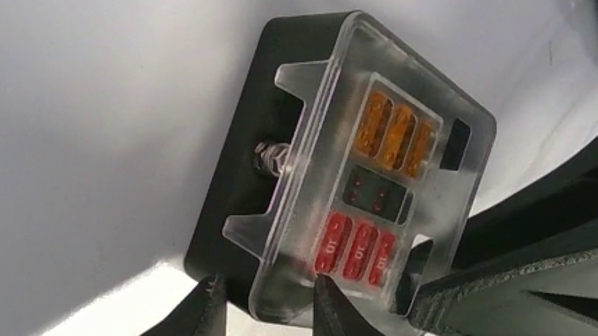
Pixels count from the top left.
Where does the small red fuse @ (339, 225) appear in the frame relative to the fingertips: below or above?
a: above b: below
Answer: a
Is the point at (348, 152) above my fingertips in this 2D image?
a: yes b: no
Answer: a
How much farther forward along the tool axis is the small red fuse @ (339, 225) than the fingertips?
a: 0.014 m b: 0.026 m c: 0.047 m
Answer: a
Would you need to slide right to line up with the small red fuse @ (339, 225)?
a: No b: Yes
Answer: b
